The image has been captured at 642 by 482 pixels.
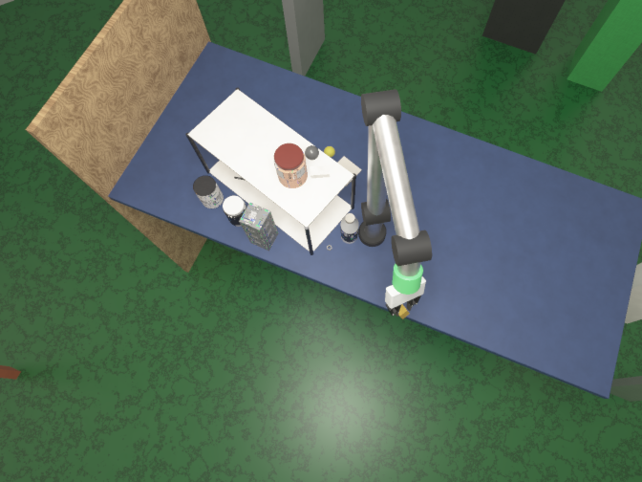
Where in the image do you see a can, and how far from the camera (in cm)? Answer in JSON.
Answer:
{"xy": [208, 191], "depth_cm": 156.5}

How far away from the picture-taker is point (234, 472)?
2.227 meters

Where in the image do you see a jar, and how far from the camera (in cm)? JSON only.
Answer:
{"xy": [234, 209], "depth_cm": 154.8}

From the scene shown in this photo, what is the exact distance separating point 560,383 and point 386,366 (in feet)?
2.864

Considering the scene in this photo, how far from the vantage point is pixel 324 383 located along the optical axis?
92.01 inches

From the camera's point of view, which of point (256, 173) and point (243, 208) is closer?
point (256, 173)

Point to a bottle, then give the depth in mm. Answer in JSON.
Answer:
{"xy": [349, 229], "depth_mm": 1488}

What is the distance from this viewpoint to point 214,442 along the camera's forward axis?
2275mm

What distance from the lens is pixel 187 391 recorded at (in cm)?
235.9

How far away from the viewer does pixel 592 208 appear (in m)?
1.605

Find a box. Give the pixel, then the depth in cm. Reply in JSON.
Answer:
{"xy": [259, 226], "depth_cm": 142.6}

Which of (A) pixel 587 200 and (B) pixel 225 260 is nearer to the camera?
(A) pixel 587 200

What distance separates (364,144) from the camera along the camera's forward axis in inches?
67.98

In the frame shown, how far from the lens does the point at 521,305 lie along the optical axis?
4.933 feet

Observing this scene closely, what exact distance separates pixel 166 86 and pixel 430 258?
1226 millimetres

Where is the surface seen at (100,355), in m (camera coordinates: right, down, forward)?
(-1.072, 0.559, 2.438)

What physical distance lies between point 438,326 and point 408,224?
57.8cm

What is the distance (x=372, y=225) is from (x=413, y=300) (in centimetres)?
31.5

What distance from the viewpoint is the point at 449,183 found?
1.661 m

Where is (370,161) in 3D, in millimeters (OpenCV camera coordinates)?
(126, -202, 1199)
